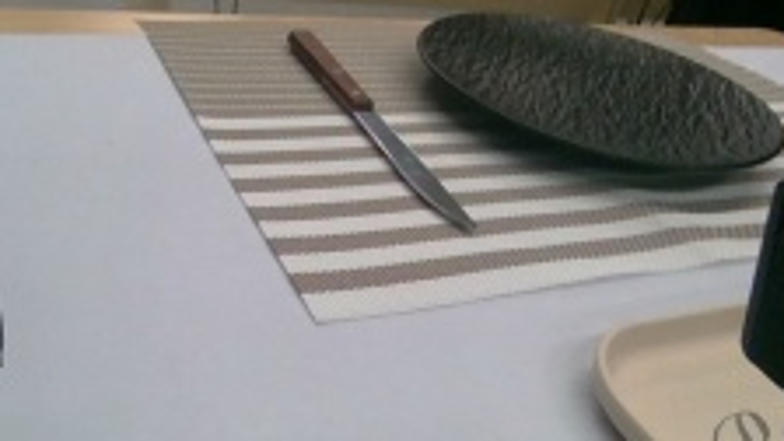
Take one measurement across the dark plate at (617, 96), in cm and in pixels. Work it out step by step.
True size: about 20.4 cm
Opposite edges: (420, 32), (779, 152)
Apparent size = sqrt((779 - 420)^2 + (152 - 32)^2) = 379 px
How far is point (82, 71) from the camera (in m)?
0.40
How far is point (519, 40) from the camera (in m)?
0.50
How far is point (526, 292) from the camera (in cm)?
29.0
